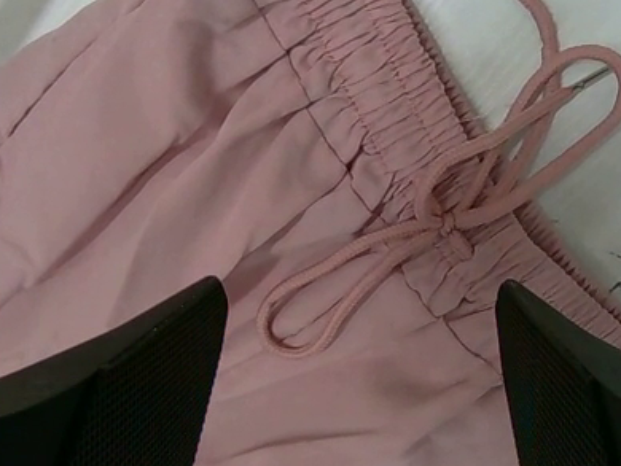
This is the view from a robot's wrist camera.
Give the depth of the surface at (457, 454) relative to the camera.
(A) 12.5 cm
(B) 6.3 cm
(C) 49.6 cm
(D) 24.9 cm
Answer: D
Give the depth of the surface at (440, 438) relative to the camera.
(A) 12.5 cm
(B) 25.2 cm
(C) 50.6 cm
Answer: B
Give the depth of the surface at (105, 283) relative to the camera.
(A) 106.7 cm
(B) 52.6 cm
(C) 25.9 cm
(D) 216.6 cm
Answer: C
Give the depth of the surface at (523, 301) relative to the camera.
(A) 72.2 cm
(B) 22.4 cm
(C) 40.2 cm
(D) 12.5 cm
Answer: D
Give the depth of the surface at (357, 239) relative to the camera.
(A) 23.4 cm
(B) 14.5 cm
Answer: A
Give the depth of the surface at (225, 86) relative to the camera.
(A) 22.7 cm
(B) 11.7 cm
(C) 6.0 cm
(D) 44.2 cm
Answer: A
